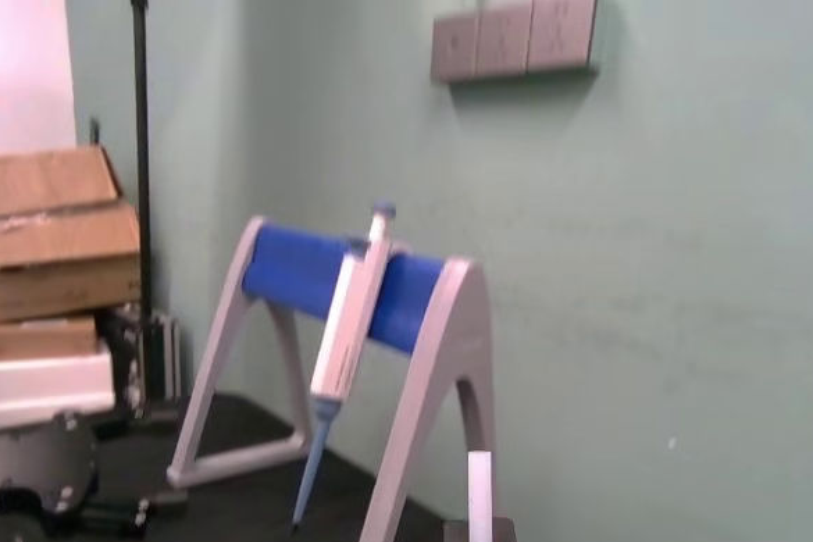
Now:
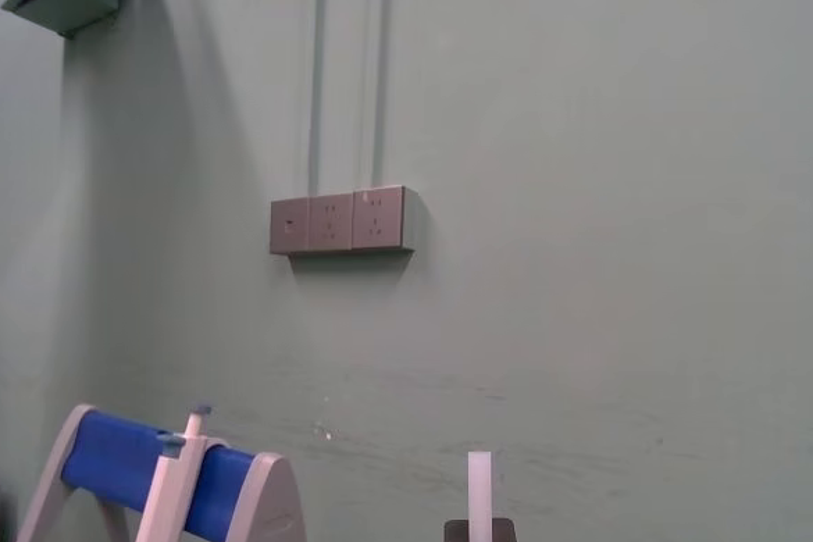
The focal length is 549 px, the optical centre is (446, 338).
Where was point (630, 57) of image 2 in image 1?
out of view
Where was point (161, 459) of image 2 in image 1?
[347, 259]
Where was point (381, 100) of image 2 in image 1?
out of view
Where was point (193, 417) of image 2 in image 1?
[378, 218]
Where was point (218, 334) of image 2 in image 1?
[372, 175]
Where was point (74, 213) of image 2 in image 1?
[229, 52]
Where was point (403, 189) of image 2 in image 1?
out of view
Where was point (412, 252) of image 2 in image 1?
[597, 72]
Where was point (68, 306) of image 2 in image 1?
[228, 151]
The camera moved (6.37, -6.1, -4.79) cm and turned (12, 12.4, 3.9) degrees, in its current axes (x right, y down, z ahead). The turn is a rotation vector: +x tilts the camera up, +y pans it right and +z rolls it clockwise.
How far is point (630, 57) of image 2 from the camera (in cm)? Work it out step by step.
Same point in image 1: out of view, so can't triangulate
Estimated depth ≈ 64.7 cm
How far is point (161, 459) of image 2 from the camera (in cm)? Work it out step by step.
Same point in image 1: (347, 259)
Lens distortion: small
With the camera's turn undone = (347, 259) rotated by (-12, -12.4, -3.9) degrees = (217, 385)
Shift in y = 385 - 459 = -74 px
Pixels from centre = 385 - 338 = 47 px
Depth = (focal length * move down - pixels from centre * move ahead) / shift = (549 * (-6.1) - 47 * (-4.79)) / (-74) = (-3348.9 - (-225.13)) / (-74) = -3123.77 / (-74) = 42.2 cm
